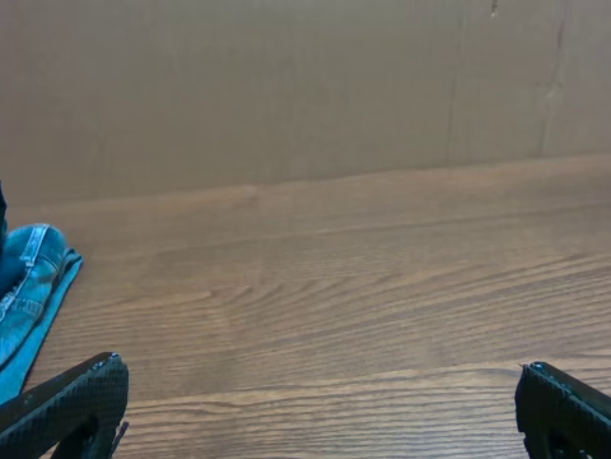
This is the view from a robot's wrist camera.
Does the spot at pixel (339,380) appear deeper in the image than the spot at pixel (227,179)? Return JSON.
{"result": false}

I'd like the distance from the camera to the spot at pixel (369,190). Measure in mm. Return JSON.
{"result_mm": 565}

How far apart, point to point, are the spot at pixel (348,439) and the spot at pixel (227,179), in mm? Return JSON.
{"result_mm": 438}

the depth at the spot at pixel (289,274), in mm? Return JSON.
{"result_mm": 416}

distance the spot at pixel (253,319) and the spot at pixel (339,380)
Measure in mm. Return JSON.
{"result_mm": 100}

